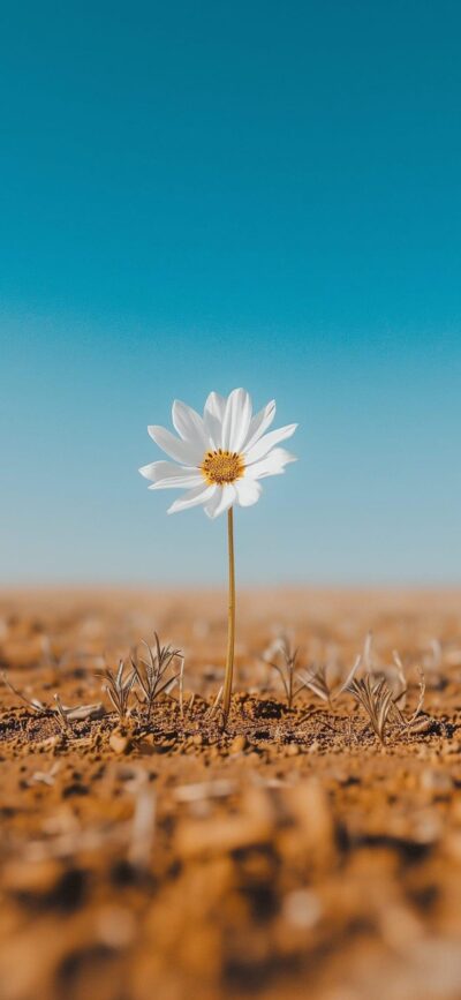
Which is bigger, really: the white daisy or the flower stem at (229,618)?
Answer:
flower stem
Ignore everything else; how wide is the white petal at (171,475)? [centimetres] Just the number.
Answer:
1.0
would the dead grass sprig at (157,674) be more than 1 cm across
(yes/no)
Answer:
Yes
